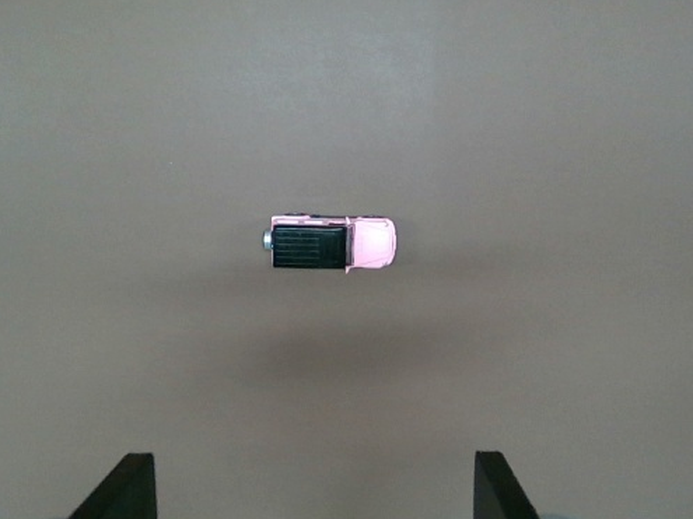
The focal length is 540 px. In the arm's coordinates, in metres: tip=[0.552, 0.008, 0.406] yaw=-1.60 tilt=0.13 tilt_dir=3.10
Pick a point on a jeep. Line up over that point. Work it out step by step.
Jeep: pixel (332, 244)
Going straight down, the gripper lands at: (339, 239)
Error right in the picture ≈ -0.007 m
Error up in the picture ≈ -0.004 m
Picture right, in the arm's axes = (cos(yaw), sin(yaw)) = (cos(-1.60), sin(-1.60)) = (-0.029, -1.000)
Picture up, in the arm's axes = (-sin(yaw), cos(yaw)) = (1.000, -0.029)
Move = error right × picture right + error up × picture up = -0.007 × (-0.029, -1.000) + (-0.004) × (1.000, -0.029) = (-0.004, 0.007) m
New position = tip + move = (0.552, 0.008) + (-0.004, 0.007) = (0.548, 0.015) m
Distance to move = √((-0.004)² + 0.007²) = 0.008 m
Lined up before moving (within 0.02 m)? 0.008 < 0.02, so yes
